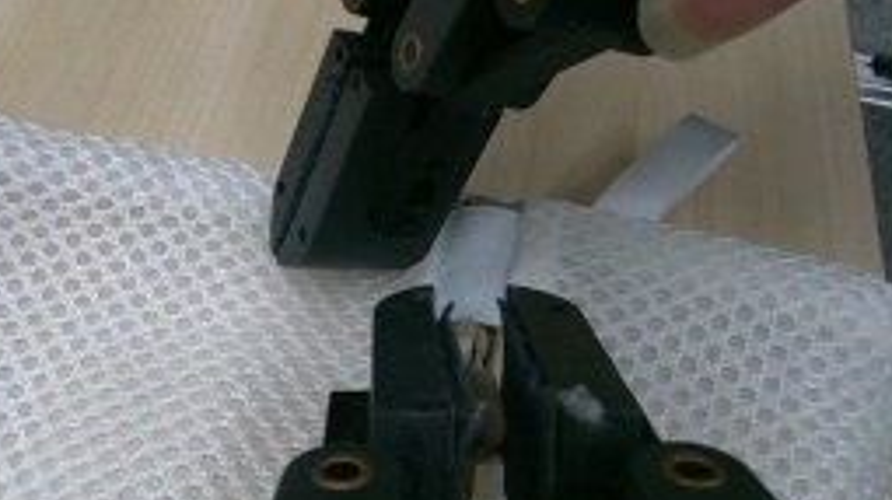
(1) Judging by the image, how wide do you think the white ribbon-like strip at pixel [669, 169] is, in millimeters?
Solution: 12 mm
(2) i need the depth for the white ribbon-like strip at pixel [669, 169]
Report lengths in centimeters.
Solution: 14.1 cm
